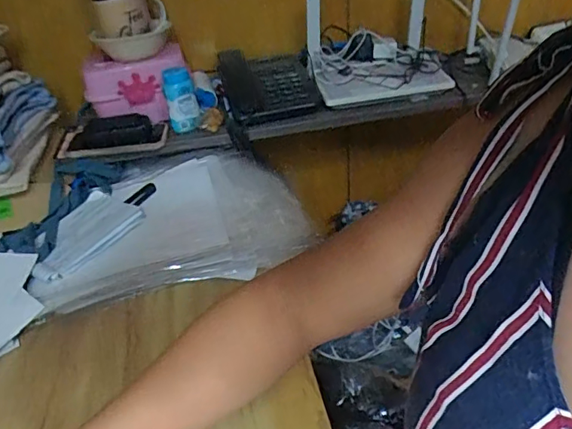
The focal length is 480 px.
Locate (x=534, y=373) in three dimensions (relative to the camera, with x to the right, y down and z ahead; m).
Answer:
(0.097, 0.062, 0.187)

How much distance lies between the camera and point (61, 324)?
53.9 centimetres

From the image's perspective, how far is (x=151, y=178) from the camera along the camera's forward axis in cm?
74.5

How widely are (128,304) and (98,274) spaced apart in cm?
5.9

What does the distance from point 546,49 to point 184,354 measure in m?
0.29

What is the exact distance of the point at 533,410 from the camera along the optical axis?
0.605ft

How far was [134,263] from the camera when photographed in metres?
0.59

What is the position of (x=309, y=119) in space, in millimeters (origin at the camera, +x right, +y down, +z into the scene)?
(39, -157, 787)

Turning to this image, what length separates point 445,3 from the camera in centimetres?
94.0

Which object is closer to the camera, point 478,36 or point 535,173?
point 535,173

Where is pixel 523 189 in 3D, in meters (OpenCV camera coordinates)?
(0.103, -0.011, 0.208)

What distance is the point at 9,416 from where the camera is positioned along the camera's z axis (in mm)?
455

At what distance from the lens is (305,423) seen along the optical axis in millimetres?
441

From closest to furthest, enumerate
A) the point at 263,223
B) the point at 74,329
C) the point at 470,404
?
1. the point at 470,404
2. the point at 74,329
3. the point at 263,223

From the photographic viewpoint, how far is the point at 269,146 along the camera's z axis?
79.2cm

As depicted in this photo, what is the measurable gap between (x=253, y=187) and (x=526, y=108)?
0.52 metres

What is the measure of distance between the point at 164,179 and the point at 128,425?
484mm

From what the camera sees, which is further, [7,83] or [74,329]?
[7,83]

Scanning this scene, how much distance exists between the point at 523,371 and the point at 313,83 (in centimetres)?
71.9

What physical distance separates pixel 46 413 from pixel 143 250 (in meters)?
0.22

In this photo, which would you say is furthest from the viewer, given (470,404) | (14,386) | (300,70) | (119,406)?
(300,70)

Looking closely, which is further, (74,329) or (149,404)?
(74,329)

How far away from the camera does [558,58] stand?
8.55 inches
